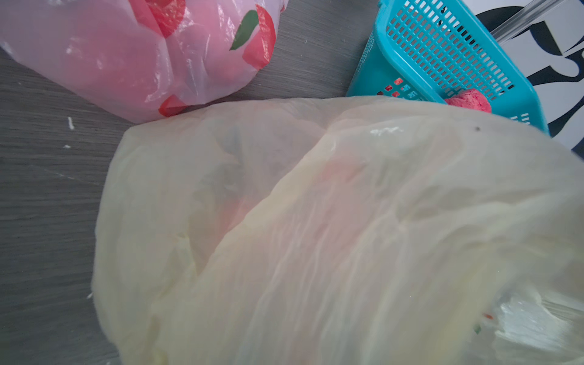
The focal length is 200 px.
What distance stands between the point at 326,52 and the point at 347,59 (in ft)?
0.136

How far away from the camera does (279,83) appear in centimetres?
25.2

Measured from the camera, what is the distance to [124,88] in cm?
12.6

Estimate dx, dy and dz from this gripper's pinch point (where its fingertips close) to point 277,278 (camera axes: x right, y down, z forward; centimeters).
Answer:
(-0.9, -0.5, 0.1)

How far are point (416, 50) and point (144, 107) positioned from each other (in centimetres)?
44.6

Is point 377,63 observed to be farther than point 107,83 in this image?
Yes

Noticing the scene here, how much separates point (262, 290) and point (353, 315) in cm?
5.3

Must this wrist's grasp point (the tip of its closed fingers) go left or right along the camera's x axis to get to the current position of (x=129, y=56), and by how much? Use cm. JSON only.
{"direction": "left", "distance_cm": 9.7}

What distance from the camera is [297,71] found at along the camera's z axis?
27.0 centimetres

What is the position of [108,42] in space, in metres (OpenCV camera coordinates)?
(-0.102, -0.068, 0.110)

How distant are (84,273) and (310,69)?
11.65 inches

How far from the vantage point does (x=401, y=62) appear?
17.8 cm

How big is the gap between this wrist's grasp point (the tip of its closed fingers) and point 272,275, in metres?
0.013

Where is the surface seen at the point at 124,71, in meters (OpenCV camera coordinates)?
(-0.102, -0.058, 0.121)

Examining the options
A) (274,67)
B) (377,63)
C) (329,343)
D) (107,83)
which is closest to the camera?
(329,343)

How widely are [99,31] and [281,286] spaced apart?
15.3 centimetres

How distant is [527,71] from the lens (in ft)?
1.903

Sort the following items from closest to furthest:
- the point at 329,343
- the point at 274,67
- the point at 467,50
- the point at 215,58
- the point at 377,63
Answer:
the point at 329,343 < the point at 215,58 < the point at 377,63 < the point at 274,67 < the point at 467,50

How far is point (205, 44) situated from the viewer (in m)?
0.141

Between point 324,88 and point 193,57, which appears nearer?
point 193,57

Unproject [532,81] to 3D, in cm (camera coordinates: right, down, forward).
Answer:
(66.4, -24.8, 57.3)

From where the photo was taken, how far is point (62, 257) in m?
0.135

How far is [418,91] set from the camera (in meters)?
0.185

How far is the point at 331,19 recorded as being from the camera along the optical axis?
0.339m

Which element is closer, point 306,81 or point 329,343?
point 329,343

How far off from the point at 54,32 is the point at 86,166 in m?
0.087
